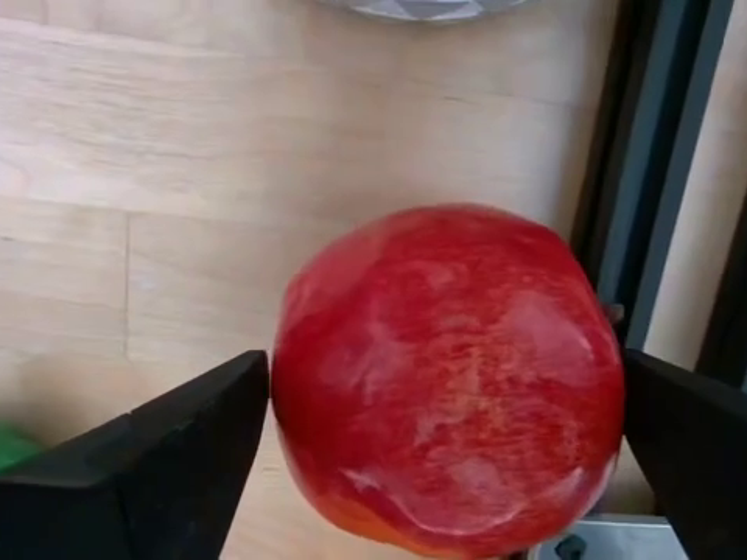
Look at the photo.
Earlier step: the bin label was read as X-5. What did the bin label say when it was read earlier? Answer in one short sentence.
The bin label was read as X-5.

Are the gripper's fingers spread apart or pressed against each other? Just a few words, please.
Spread apart

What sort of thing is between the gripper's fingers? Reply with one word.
Fruit

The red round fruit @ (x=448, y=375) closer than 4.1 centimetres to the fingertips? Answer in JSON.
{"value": true}

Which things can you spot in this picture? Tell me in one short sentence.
I can see a round red fruit, two dark gripper fingers, a pale wooden surface, a dark bar, part of a silvery faceted object and a bit of something green.

